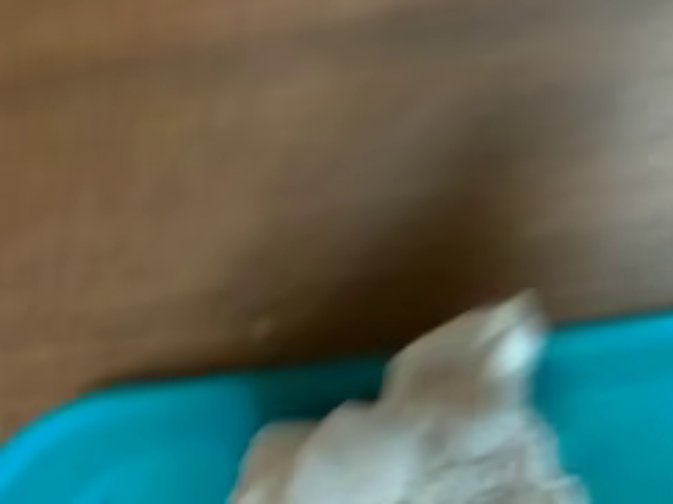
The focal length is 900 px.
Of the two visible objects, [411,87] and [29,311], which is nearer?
[411,87]

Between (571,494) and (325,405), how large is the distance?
0.05 m

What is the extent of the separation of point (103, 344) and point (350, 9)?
84 millimetres

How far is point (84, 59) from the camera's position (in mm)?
190

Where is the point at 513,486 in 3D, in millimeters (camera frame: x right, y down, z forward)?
(27, 36, 136)

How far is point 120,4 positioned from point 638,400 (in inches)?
5.04

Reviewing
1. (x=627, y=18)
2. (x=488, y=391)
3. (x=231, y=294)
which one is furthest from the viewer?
(x=231, y=294)

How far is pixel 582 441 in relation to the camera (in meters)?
0.17

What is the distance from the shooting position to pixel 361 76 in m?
0.18

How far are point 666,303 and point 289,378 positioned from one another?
0.241 feet

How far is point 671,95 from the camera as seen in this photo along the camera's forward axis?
162 millimetres

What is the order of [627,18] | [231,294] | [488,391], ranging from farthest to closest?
[231,294] → [627,18] → [488,391]

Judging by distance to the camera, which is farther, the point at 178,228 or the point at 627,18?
the point at 178,228

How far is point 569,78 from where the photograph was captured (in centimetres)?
16.7

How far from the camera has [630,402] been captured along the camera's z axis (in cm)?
16.4

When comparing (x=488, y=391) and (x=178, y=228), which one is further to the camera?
(x=178, y=228)

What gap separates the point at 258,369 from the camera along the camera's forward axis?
0.18m

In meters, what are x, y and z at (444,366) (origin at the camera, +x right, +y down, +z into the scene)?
(0.017, 0.018, 0.139)

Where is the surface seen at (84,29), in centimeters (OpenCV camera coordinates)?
(-4.9, -4.5, 19.0)

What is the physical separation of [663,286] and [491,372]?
4.8 centimetres

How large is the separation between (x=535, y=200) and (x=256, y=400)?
66mm

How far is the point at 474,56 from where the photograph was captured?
0.17m

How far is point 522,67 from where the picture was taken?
0.17 metres
